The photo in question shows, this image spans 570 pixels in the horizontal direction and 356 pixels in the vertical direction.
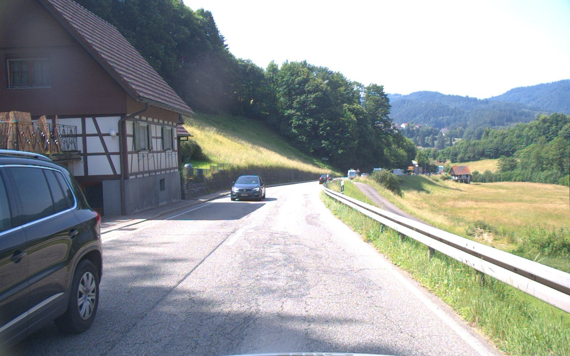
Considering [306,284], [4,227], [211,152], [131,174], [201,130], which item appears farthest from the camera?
[201,130]

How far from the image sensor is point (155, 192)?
20465 mm

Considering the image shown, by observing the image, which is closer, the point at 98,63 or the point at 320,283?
the point at 320,283

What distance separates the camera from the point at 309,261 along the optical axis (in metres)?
8.57

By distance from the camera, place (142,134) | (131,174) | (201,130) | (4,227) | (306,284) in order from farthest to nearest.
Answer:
(201,130)
(142,134)
(131,174)
(306,284)
(4,227)

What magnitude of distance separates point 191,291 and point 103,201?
166 centimetres

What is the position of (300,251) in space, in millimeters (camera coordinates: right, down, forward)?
(226, 1473, 9653)

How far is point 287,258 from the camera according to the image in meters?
8.91

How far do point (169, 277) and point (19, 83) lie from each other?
13.9m

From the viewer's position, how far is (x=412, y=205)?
2588 inches

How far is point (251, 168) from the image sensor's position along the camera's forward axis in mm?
55114

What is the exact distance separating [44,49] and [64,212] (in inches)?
566

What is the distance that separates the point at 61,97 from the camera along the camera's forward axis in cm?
1707

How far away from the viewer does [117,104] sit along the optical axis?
17.1 metres

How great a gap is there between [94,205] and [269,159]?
6189cm

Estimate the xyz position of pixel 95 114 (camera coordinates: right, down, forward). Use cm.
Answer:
(-695, -209, 1714)

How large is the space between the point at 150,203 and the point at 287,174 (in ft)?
185

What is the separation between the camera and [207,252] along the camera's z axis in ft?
30.6

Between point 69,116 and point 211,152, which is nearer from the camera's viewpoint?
point 69,116

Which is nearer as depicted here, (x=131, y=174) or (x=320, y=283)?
(x=320, y=283)

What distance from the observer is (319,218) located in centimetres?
1740

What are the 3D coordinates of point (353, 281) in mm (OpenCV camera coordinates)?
(936, 1490, 7009)

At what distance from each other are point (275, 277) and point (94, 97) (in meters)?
12.7
